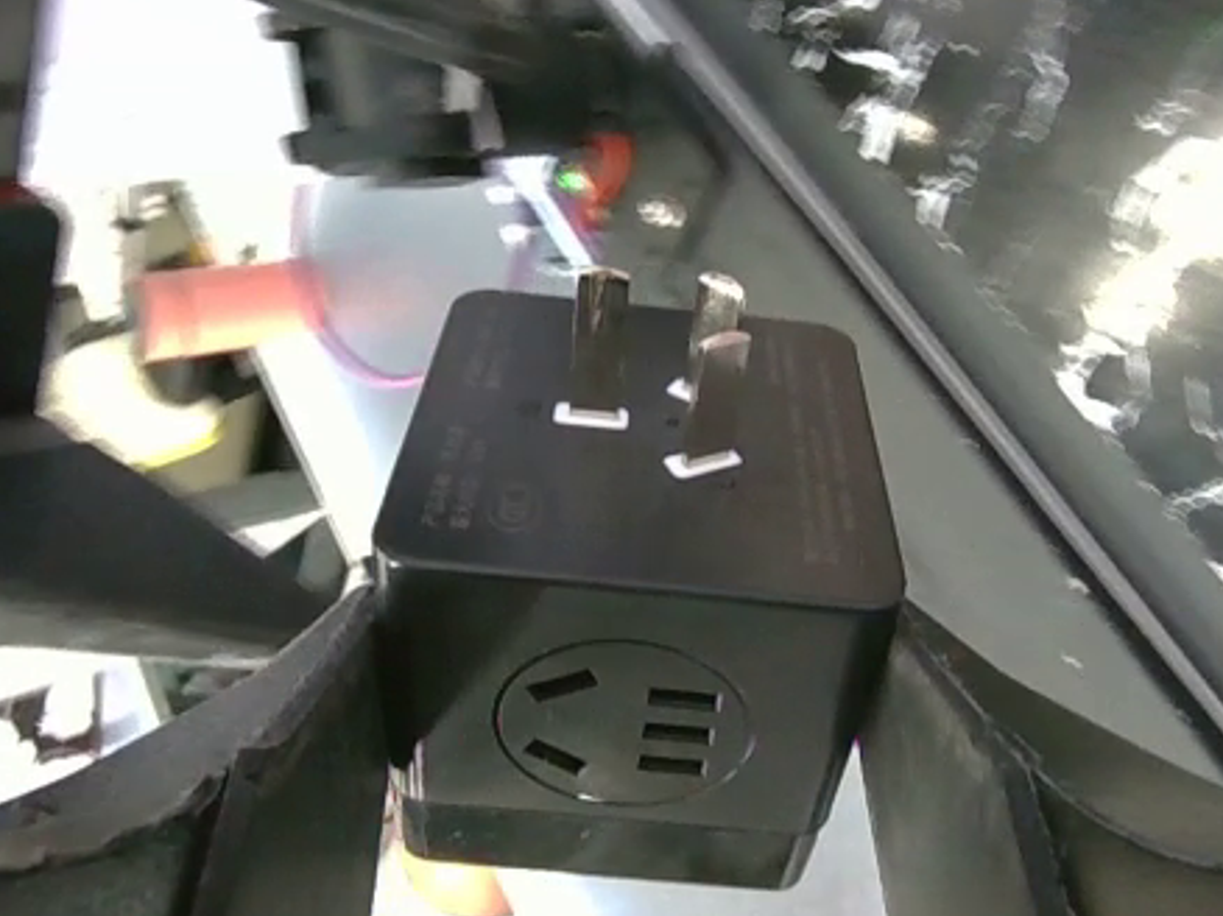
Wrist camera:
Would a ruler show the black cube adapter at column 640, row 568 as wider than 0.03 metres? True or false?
true

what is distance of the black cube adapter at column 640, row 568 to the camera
116 millimetres.

